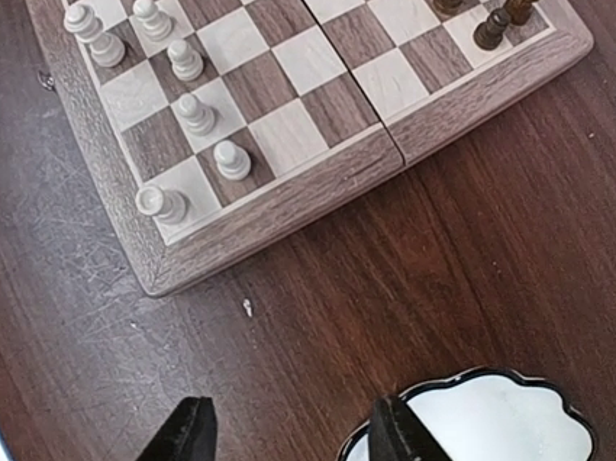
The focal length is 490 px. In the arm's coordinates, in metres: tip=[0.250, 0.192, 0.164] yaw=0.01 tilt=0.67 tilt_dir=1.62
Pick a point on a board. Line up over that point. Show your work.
Board: pixel (336, 76)
Going straight down, the gripper lands at: (303, 342)
Error right in the image ~ 0.021 m
Error up in the image ~ 0.132 m
Image right, in the arm's axes = (cos(yaw), sin(yaw)) = (cos(0.01), sin(0.01)) = (1.000, 0.010)
Image up, in the arm's axes = (-sin(yaw), cos(yaw)) = (-0.010, 1.000)
Move = error right * image right + error up * image up = 0.021 * (1.000, 0.010) + 0.132 * (-0.010, 1.000) = (0.020, 0.132) m
New position = tip + move = (0.250, 0.192) + (0.020, 0.132) = (0.270, 0.324) m
Distance to move = sqrt(0.020**2 + 0.132**2) = 0.134 m
Lined up already (within 0.02 m)? 0.134 >= 0.02, so no
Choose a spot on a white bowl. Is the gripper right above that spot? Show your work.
White bowl: pixel (503, 425)
Going straight down, the gripper lands at: (303, 342)
Error right in the image ~ 0.095 m
Error up in the image ~ -0.044 m
Image right, in the arm's axes = (cos(yaw), sin(yaw)) = (cos(0.01), sin(0.01)) = (1.000, 0.010)
Image up, in the arm's axes = (-sin(yaw), cos(yaw)) = (-0.010, 1.000)
Move = error right * image right + error up * image up = 0.095 * (1.000, 0.010) + (-0.044) * (-0.010, 1.000) = (0.095, -0.043) m
New position = tip + move = (0.250, 0.192) + (0.095, -0.043) = (0.345, 0.149) m
Distance to move = sqrt(0.095**2 + (-0.043)**2) = 0.104 m
Lined up (within 0.02 m)? 0.104 >= 0.02, so no
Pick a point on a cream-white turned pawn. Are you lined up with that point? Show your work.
Cream-white turned pawn: pixel (81, 22)
Going straight down, the gripper lands at: (303, 342)
Error right in the image ~ -0.098 m
Error up in the image ~ 0.147 m
Image right, in the arm's axes = (cos(yaw), sin(yaw)) = (cos(0.01), sin(0.01)) = (1.000, 0.010)
Image up, in the arm's axes = (-sin(yaw), cos(yaw)) = (-0.010, 1.000)
Move = error right * image right + error up * image up = -0.098 * (1.000, 0.010) + 0.147 * (-0.010, 1.000) = (-0.099, 0.146) m
New position = tip + move = (0.250, 0.192) + (-0.099, 0.146) = (0.151, 0.338) m
Distance to move = sqrt((-0.099)**2 + 0.146**2) = 0.176 m
Lined up (within 0.02 m)? 0.176 >= 0.02, so no
